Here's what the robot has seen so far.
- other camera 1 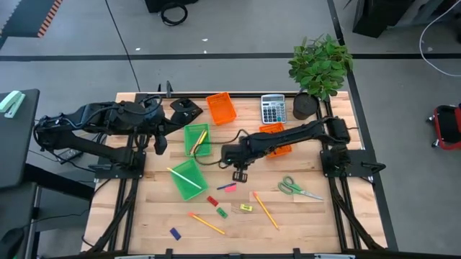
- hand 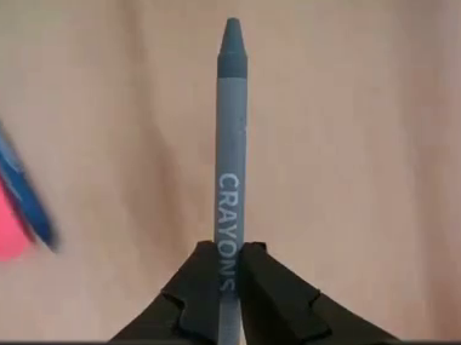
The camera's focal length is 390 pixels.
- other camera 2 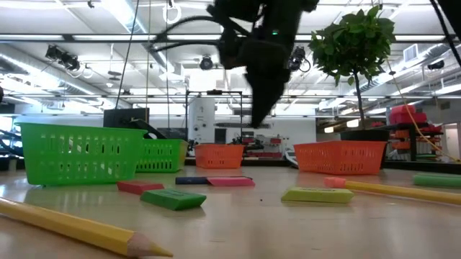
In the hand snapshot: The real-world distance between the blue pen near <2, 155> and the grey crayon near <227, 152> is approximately 11 cm.
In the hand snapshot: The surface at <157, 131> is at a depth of 17 cm.
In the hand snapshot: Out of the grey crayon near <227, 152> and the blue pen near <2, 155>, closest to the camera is the grey crayon.
